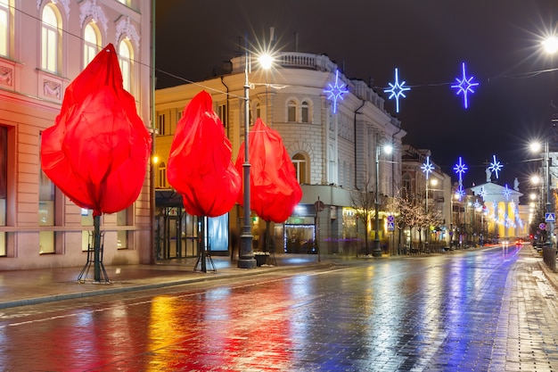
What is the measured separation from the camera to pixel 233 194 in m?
27.4

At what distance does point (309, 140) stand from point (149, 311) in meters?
38.0

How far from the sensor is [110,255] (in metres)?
30.6

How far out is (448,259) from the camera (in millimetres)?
49750

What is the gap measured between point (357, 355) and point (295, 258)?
3310 centimetres

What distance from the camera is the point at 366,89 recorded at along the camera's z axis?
6319 cm

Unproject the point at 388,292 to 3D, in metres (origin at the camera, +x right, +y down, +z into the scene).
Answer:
(2.96, 2.87, 19.12)

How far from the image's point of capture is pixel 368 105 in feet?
201

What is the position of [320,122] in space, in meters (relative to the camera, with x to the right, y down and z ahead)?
(3.06, -4.67, 52.16)

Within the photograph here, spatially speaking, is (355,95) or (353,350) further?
(355,95)

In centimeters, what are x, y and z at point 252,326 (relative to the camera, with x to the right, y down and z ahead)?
(-46, 242, 1223)

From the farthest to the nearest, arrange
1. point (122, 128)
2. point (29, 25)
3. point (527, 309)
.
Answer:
point (29, 25), point (122, 128), point (527, 309)

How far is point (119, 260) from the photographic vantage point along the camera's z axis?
102 feet

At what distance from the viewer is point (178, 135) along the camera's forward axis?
25.8 m

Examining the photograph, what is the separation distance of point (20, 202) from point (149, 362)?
61.4 ft

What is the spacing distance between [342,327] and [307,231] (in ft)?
132

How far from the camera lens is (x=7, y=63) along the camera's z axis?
997 inches

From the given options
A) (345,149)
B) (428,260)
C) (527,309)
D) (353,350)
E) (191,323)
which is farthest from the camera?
(345,149)

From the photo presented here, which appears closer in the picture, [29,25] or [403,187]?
[29,25]

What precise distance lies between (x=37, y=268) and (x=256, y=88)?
92.0ft

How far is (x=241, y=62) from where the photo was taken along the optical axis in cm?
5331

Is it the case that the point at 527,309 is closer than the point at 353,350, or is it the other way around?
the point at 353,350

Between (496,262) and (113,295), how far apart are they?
30.7 m
